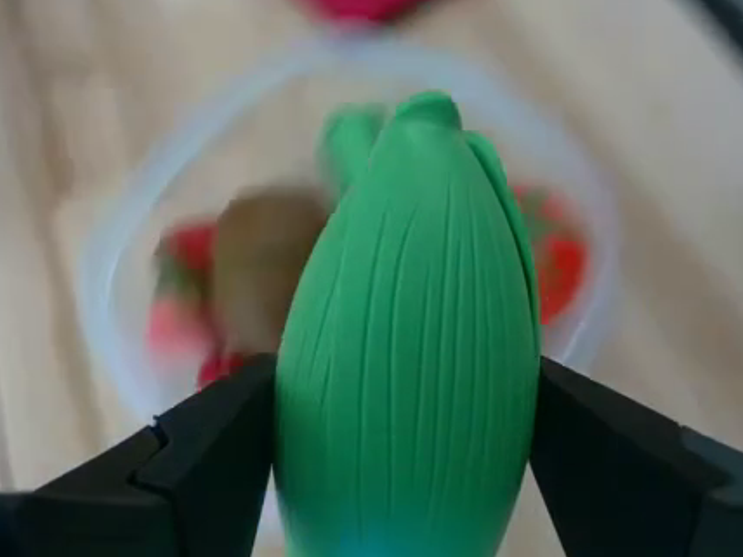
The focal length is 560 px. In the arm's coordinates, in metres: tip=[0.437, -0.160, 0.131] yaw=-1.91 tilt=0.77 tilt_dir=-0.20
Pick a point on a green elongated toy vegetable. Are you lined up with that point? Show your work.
Green elongated toy vegetable: at (412, 337)
Going straight down, the gripper lands at: (397, 379)
Gap right in the picture ≈ 0.003 m
Gap up in the picture ≈ -0.001 m
Picture right, in the arm's axes = (cos(yaw), sin(yaw)) = (cos(-1.91), sin(-1.91)) = (-0.333, -0.943)
Picture up, in the arm's axes = (-sin(yaw), cos(yaw)) = (0.943, -0.333)
Move = gap right × picture right + gap up × picture up = 0.003 × (-0.333, -0.943) + (-0.001) × (0.943, -0.333) = (-0.002, -0.002) m
Goal = tip + move = (0.437, -0.160) + (-0.002, -0.002) = (0.435, -0.162) m
Length of the move = √((-0.002)² + (-0.002)²) = 0.003 m
Lined up (within 0.02 m)? 0.003 < 0.02, so yes
